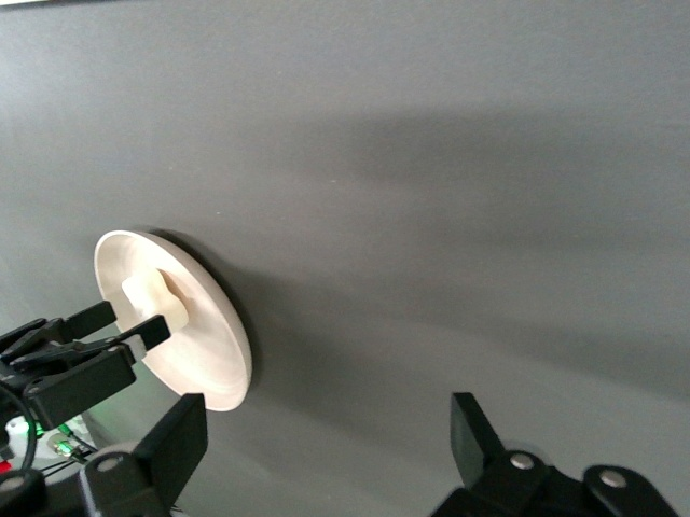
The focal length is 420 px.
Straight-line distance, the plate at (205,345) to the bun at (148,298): 7.2 centimeters.
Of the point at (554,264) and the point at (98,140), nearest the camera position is the point at (554,264).
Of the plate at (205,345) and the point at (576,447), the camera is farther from the plate at (205,345).
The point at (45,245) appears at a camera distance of 50.8 centimeters.
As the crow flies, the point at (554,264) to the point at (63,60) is 37.8 centimeters.
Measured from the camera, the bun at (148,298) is 37.3 centimeters away.
